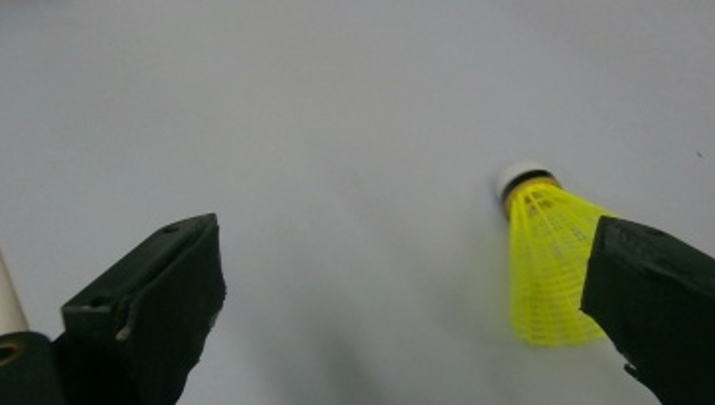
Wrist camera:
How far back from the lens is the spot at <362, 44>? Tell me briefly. Approximately 27.9 centimeters.
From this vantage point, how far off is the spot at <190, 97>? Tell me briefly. About 25.6 centimeters.
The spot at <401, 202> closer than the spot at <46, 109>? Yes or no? Yes.
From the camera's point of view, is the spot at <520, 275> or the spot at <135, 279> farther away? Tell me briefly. The spot at <520, 275> is deeper.
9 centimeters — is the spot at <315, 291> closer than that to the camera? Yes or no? No.
